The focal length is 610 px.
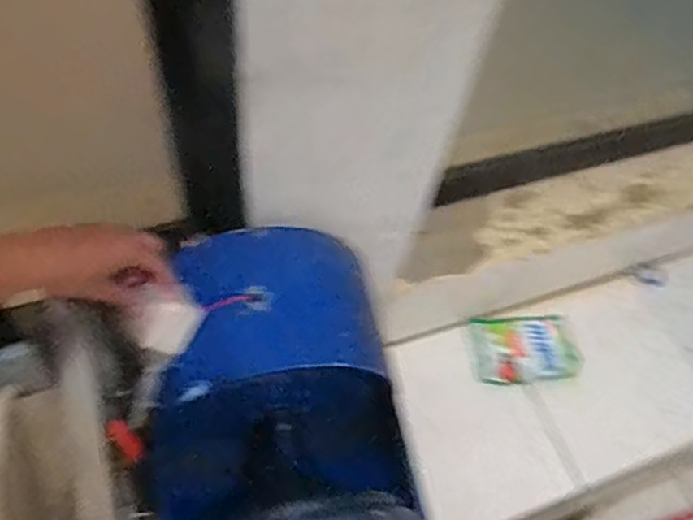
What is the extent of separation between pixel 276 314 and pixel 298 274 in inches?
2.11

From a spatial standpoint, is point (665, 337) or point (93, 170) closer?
point (93, 170)

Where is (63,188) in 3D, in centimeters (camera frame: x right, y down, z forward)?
(-32.1, -8.2, 68.8)

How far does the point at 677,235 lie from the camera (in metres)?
1.476

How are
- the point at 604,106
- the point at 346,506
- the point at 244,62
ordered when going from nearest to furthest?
the point at 244,62 < the point at 346,506 < the point at 604,106

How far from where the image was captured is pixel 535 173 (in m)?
1.278

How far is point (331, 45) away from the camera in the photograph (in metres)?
0.571

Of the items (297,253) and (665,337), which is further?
(665,337)

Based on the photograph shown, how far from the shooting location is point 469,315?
52.92 inches

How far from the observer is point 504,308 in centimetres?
136.9

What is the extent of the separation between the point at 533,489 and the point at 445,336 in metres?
0.341

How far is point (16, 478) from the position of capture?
0.670 metres

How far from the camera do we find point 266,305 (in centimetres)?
66.9

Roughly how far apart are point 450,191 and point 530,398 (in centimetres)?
46.6

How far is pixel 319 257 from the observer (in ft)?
2.322

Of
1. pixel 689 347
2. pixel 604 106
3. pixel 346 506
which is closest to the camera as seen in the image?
pixel 346 506

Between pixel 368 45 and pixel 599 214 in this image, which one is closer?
pixel 368 45

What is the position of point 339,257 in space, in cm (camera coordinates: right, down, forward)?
(-0.9, -0.3, 71.6)

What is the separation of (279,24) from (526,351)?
3.304 feet

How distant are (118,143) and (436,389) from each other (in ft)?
2.736

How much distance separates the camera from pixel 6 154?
2.036ft

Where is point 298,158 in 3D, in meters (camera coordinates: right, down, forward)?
(-0.053, -0.113, 0.679)

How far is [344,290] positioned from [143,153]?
29.5 cm
